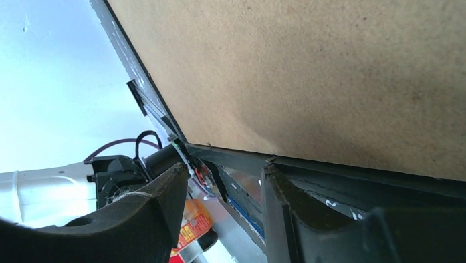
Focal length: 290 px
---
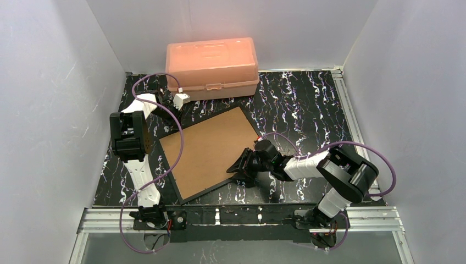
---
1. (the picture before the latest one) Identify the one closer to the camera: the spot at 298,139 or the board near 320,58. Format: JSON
{"result": "board near 320,58"}
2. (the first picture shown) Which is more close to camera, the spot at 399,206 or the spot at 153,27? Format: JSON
{"result": "spot at 399,206"}
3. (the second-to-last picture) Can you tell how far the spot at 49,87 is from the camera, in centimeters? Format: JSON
{"result_cm": 58.3}
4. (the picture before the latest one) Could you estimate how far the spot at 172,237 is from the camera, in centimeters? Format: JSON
{"result_cm": 11.3}
